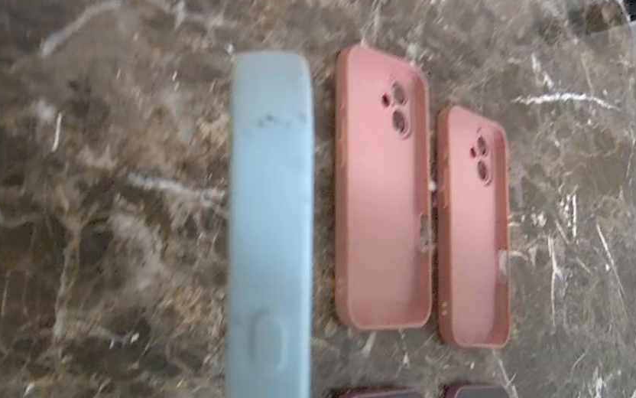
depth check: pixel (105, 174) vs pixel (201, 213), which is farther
The more distant is pixel (201, 213).
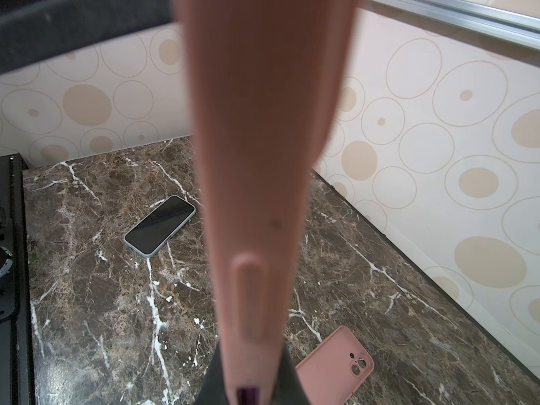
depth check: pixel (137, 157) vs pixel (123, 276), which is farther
The more distant is pixel (137, 157).
